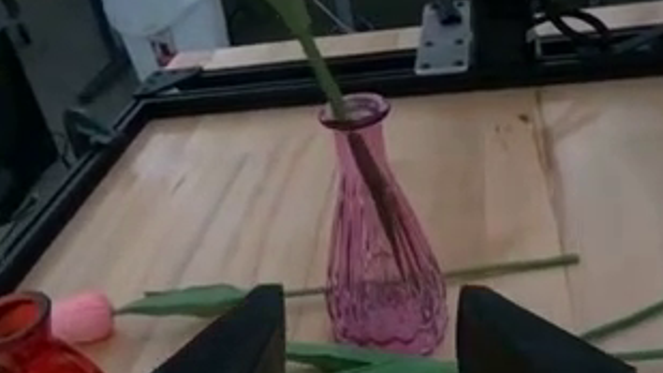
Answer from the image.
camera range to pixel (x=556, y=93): 24.5 in
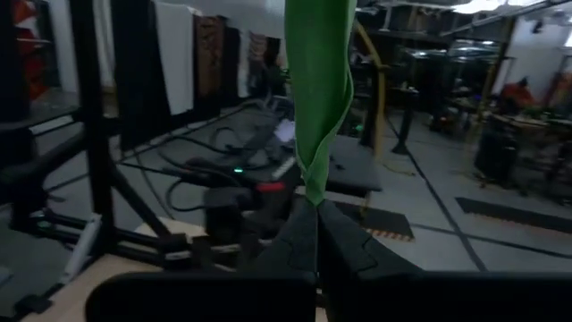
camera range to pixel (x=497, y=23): 180.4 in
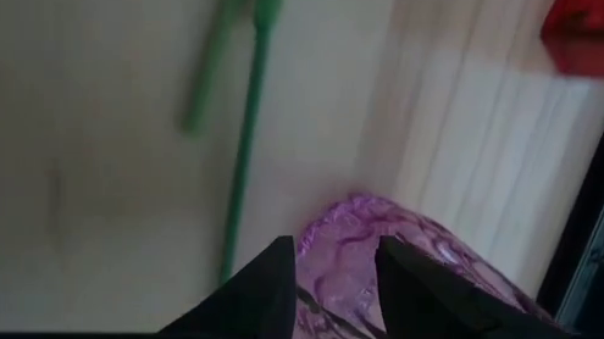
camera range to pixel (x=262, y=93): 4.5 in
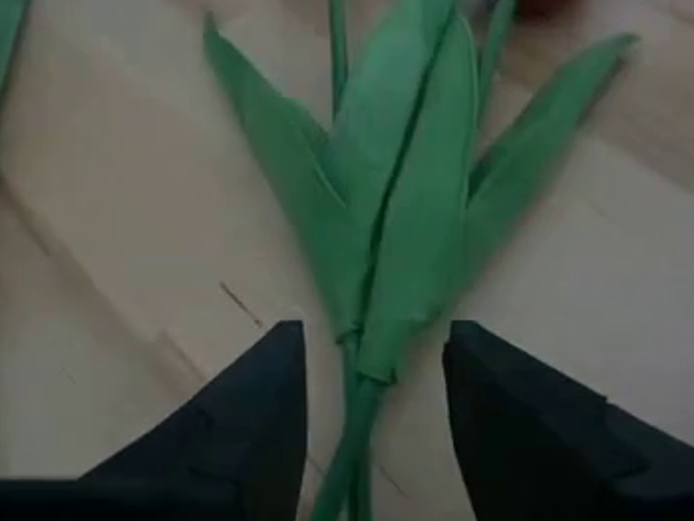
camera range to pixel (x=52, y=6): 7.7 in
